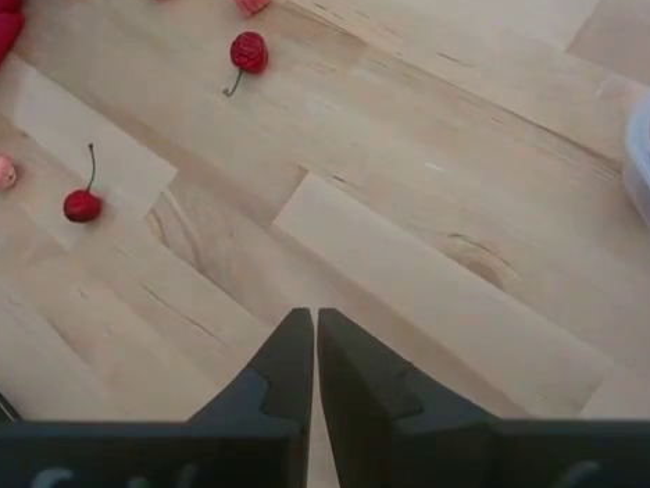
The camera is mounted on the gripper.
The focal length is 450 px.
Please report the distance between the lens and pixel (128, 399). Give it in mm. 269
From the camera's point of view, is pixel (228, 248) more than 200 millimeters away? yes
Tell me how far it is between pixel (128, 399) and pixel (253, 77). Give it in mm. 228
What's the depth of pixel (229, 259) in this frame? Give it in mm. 280
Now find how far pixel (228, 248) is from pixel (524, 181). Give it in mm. 177
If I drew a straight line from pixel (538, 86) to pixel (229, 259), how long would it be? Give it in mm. 209
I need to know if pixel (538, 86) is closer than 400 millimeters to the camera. yes
